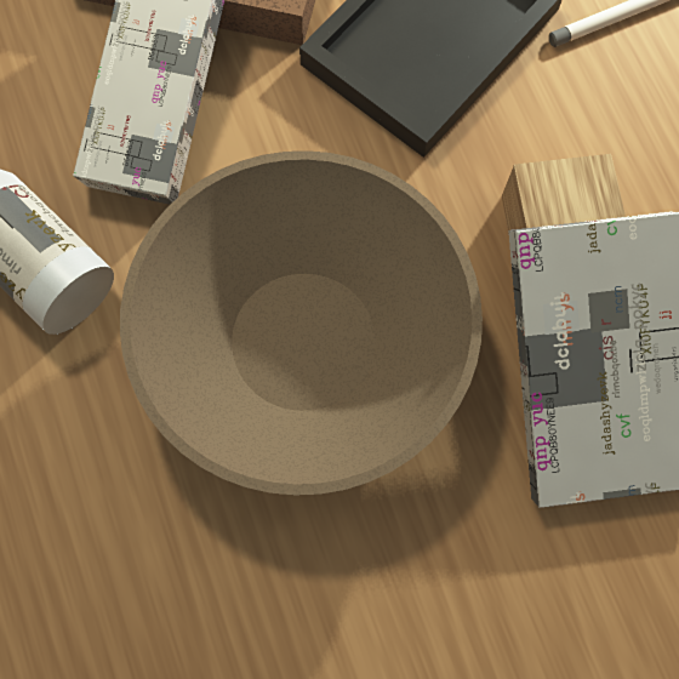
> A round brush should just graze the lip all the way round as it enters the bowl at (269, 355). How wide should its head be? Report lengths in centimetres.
16.0
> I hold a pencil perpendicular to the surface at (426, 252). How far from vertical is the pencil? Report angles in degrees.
48
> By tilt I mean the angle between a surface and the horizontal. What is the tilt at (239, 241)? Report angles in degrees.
43
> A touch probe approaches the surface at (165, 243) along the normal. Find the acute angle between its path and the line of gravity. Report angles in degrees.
53
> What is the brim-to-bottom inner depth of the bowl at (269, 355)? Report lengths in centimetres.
4.4
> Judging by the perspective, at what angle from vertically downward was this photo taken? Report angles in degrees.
17
